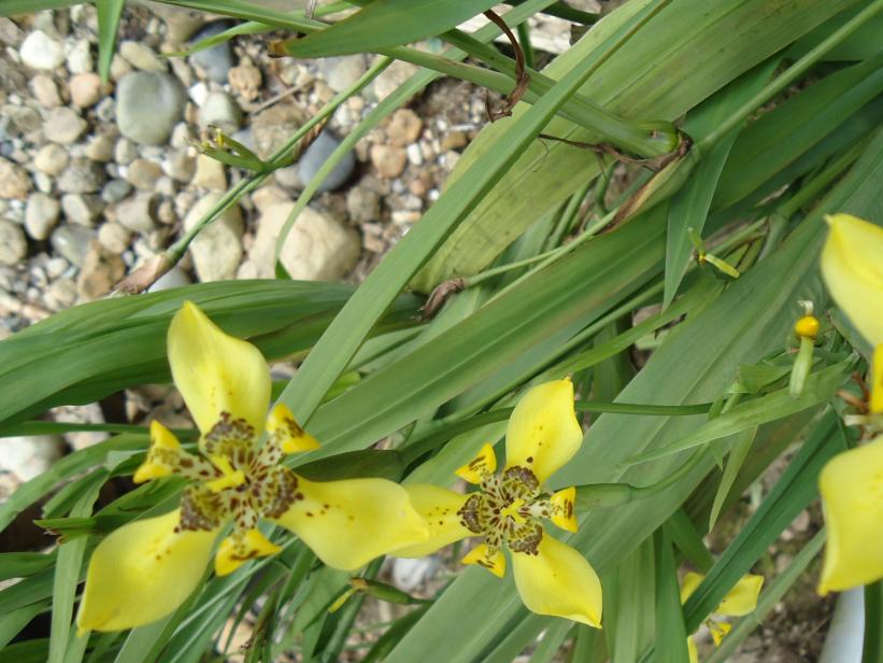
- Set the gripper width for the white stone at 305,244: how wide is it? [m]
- The physical width of the white stone at 305,244 comes out to 0.032 m.
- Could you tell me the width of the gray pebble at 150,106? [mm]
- The physical width of the gray pebble at 150,106 comes out to 31 mm.
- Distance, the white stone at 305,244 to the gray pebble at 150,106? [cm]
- The real-world distance between the white stone at 305,244 and the gray pebble at 150,106 is approximately 9.3 cm.
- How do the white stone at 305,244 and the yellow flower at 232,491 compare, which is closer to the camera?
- Looking at the white stone at 305,244 and the yellow flower at 232,491, the camera sits closer to the yellow flower.
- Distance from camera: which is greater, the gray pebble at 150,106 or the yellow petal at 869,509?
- In terms of distance to the camera, between the gray pebble at 150,106 and the yellow petal at 869,509 the larger belongs to the gray pebble.
